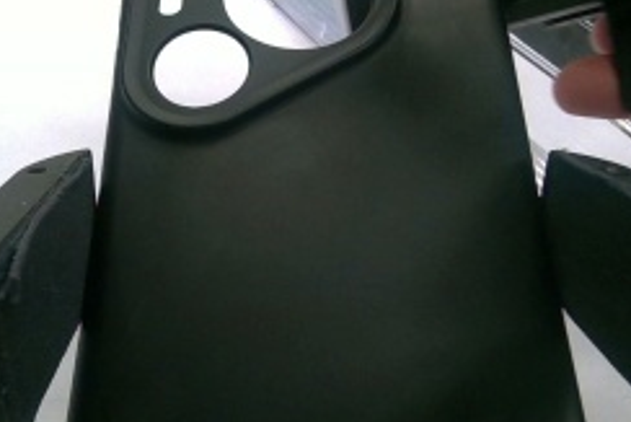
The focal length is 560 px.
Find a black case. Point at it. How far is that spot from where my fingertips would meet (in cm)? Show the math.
Where the fingertips would meet: at (308, 186), depth ≈ 11.2 cm
Black case: at (324, 340), depth ≈ 7.9 cm
Forward = object depth − fingertip depth = 7.9 − 11.2 = -3.3 cm
Right of the fingertips ≈ -0.1 cm
Down from the fingertips ≈ 2.1 cm
Total distance = √(forward² + right² + down²) = √((-3.3)² + (-0.1)² + 2.1²) = 3.9 cm
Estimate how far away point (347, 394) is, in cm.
7.8
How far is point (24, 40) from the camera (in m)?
0.266
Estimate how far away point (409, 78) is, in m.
0.095
